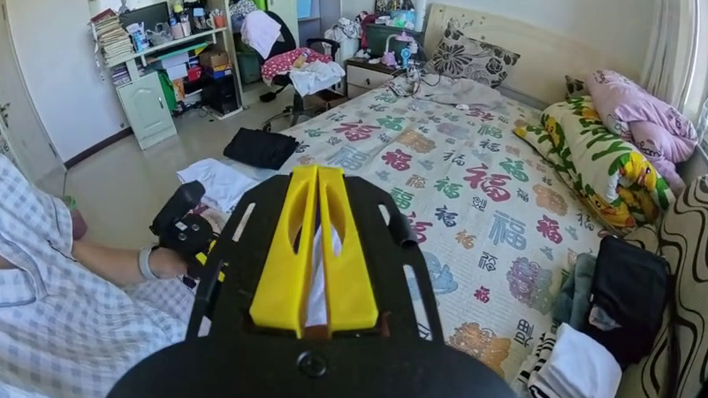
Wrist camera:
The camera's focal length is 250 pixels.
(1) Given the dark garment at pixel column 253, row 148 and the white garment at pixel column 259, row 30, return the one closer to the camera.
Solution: That's the dark garment.
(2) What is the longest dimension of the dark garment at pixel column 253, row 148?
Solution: 0.9 feet or so.
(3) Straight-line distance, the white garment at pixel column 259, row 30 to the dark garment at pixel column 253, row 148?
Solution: It's about 3.8 feet.
